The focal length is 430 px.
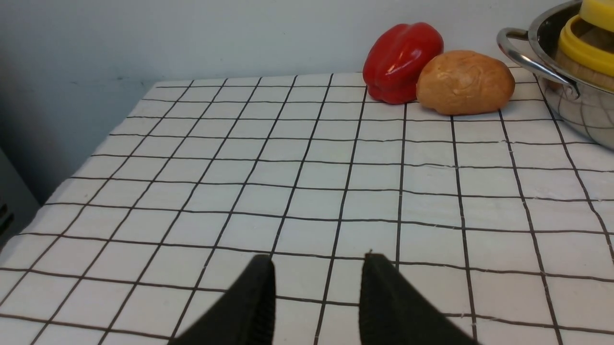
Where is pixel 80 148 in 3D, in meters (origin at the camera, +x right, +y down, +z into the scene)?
(-0.348, -0.045, 0.662)

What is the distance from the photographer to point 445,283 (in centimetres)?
28.1

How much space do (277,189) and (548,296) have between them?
0.698ft

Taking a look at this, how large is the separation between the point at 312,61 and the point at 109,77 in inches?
10.73

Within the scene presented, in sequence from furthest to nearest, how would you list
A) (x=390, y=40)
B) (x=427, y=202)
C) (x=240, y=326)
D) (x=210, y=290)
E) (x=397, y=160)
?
(x=390, y=40) → (x=397, y=160) → (x=427, y=202) → (x=210, y=290) → (x=240, y=326)

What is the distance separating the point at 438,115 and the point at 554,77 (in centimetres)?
11.1

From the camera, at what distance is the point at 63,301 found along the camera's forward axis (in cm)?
30.5

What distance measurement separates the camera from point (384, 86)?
444 millimetres

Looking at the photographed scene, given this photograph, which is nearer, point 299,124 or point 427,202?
point 427,202

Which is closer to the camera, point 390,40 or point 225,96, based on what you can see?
point 390,40

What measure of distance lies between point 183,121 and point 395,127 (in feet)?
0.763

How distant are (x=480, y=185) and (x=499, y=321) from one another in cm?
12.3

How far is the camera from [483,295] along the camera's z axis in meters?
0.272

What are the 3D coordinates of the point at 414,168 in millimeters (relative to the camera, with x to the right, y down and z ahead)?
(91, -8, 375)

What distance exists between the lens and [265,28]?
1.671 ft

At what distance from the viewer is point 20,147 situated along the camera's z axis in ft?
2.209

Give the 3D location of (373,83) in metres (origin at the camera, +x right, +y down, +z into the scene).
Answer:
(0.068, -0.099, 0.455)

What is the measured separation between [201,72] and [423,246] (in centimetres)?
37.9

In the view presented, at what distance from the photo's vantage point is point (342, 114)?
0.456 metres

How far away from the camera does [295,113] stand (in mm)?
468

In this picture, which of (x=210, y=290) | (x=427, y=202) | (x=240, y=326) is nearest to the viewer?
(x=240, y=326)

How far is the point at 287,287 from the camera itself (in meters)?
0.292

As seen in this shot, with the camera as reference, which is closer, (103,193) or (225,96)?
(103,193)
